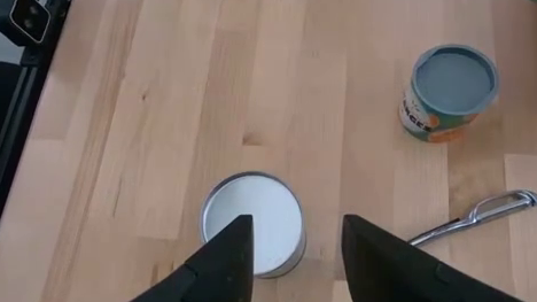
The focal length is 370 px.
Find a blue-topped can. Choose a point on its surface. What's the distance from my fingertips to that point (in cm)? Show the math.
Where the fingertips would meet: at (296, 238), depth: about 10.9 cm
Blue-topped can: at (454, 82), depth: about 30.1 cm
Ahead = object depth - fingertip depth = 30.1 - 10.9 = 19.2 cm
Right of the fingertips: about 14.7 cm
Down from the fingertips: about -9.3 cm
Distance = sqrt(ahead^2 + right^2 + down^2) = sqrt(19.2^2 + 14.7^2 + (-9.3)^2) = 25.9 cm
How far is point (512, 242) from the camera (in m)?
0.305
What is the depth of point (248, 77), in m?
0.383
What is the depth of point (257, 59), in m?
0.388
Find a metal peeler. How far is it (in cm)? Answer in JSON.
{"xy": [523, 200], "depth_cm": 30.8}
